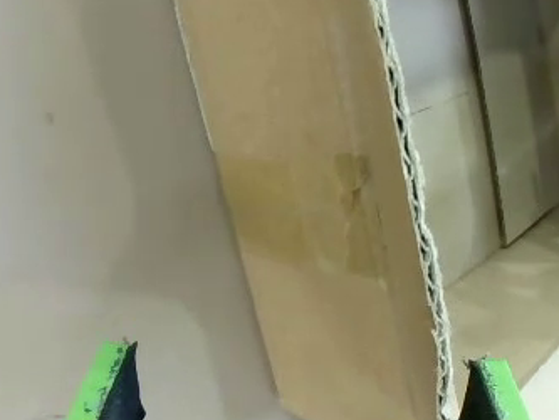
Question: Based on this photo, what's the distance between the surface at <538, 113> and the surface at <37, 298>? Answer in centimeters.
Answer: 40.3 centimeters

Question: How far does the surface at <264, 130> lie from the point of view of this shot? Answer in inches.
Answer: 9.6 inches

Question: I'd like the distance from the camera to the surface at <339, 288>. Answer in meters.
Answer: 0.239 meters

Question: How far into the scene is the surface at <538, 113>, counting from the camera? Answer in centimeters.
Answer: 46.6 centimeters

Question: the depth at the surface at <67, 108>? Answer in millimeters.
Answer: 245 millimeters

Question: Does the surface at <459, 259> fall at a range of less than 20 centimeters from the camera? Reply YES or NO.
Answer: NO

